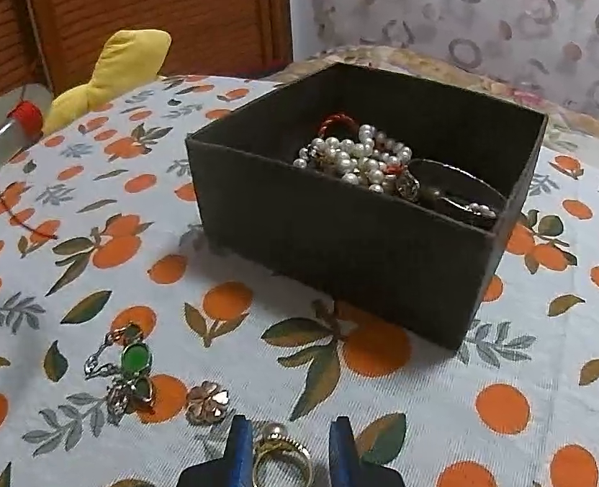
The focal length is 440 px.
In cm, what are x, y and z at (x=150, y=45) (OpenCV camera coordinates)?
(-21.1, -29.8, 57.9)

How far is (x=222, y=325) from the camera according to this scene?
174 mm

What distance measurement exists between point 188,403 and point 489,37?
207.5cm

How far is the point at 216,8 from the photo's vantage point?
1.05 metres

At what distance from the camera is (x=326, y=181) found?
14.9cm

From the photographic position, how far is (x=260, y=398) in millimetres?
147

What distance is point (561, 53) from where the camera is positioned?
1.57 meters

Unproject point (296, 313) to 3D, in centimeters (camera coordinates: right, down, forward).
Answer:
(-0.1, 2.8, 17.7)

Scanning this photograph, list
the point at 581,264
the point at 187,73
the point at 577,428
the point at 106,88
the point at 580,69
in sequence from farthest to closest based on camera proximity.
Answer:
the point at 580,69, the point at 187,73, the point at 106,88, the point at 581,264, the point at 577,428

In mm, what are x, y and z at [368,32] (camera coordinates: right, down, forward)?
(339, -1065, 2031)

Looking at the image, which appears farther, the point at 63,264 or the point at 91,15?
the point at 91,15

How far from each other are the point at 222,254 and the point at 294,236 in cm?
4.9

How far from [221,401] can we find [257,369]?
0.02m

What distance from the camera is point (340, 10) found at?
6.667ft

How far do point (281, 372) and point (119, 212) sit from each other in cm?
14.9

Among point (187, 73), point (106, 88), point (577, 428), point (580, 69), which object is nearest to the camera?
point (577, 428)

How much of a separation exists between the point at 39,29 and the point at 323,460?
88.1cm

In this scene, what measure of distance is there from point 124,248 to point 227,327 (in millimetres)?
83

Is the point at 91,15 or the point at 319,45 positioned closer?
the point at 91,15

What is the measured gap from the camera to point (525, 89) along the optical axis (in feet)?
5.77

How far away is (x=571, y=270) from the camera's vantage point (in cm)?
19.2

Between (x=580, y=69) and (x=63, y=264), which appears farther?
(x=580, y=69)

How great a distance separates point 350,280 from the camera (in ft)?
0.56
